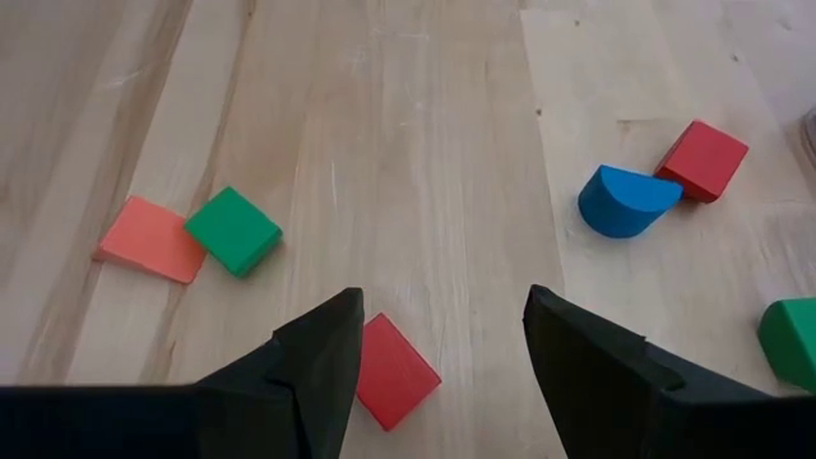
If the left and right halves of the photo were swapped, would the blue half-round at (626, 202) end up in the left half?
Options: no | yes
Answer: yes
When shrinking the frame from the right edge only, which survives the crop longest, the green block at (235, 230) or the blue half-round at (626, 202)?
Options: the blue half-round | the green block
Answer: the green block
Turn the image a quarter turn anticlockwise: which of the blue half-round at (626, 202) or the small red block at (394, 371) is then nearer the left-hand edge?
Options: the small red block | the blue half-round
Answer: the blue half-round
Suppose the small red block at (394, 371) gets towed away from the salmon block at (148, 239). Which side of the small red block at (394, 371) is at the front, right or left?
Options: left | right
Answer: right
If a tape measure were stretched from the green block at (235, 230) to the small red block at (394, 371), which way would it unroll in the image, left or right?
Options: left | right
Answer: right
